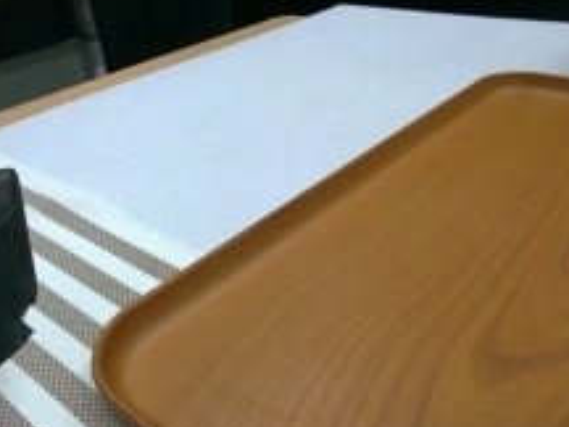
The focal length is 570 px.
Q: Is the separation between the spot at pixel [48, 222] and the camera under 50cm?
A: Yes.
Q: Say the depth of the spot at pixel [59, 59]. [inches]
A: Close to 66.5in.
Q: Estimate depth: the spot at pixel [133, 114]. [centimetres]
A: I'd say 45.0cm.
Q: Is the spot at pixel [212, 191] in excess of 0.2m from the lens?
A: Yes.
